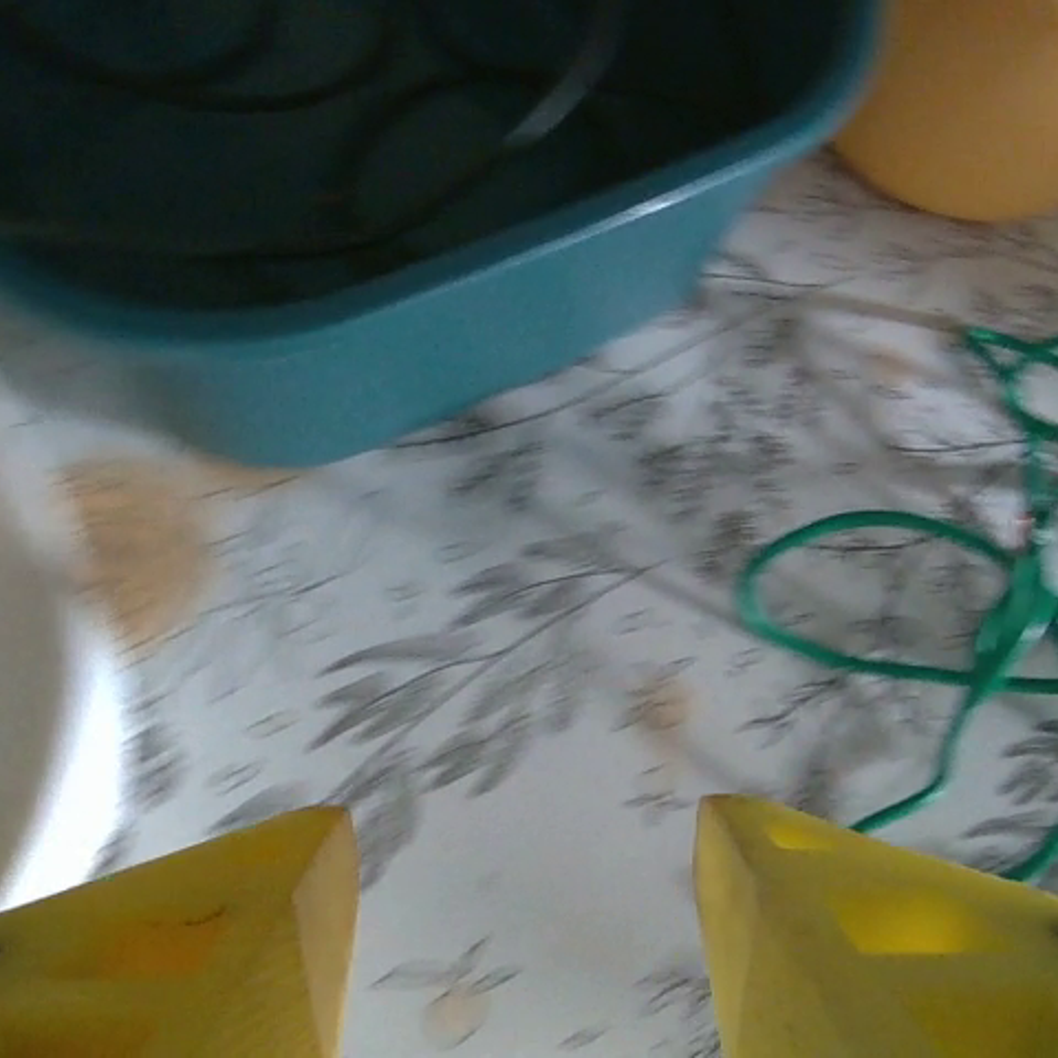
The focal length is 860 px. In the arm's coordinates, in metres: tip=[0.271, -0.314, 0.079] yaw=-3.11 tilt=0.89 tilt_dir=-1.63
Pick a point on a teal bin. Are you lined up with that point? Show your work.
Teal bin: pixel (102, 199)
Spot straight below the gripper: (486, 873)
Offset right in the image ≈ -0.087 m
Offset up in the image ≈ 0.137 m
Image right, in the arm's axes = (cos(yaw), sin(yaw)) = (cos(-3.11), sin(-3.11)) = (-1.000, -0.032)
Image up, in the arm's axes = (-sin(yaw), cos(yaw)) = (0.032, -1.000)
Move = offset right × image right + offset up × image up = -0.087 × (-1.000, -0.032) + 0.137 × (0.032, -1.000) = (0.091, -0.134) m
New position = tip + move = (0.271, -0.314) + (0.091, -0.134) = (0.362, -0.448) m
Length of the move = √(0.091² + (-0.134)²) = 0.162 m
Lined up (within 0.02 m)? 0.162 ≥ 0.02, so no
